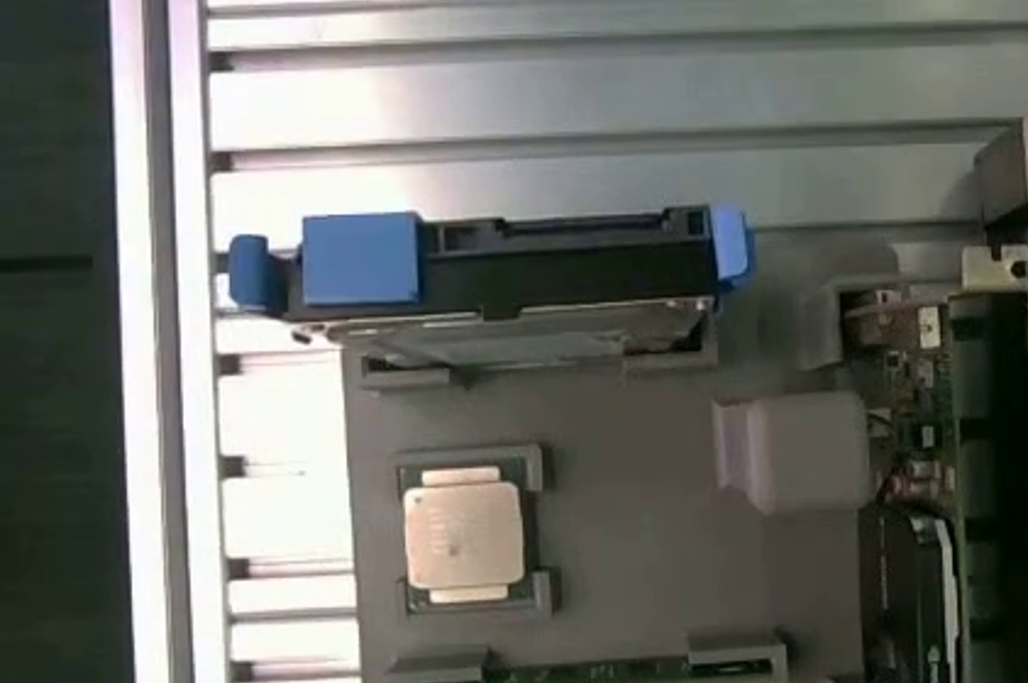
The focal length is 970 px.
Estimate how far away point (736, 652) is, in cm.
35.0
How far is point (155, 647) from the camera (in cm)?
37.0
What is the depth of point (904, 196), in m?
0.38
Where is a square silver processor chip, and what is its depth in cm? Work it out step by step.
Pixel: (462, 525)
Opposite edges: (459, 469), (469, 600)
Size in the image = √((469 - 459)² + (600 - 469)²) = 131 px
Physical size ≈ 4.9 cm
Distance from the camera = focal length · physical size / size in the image = 970 · 4.9 / 131 = 36.3 cm
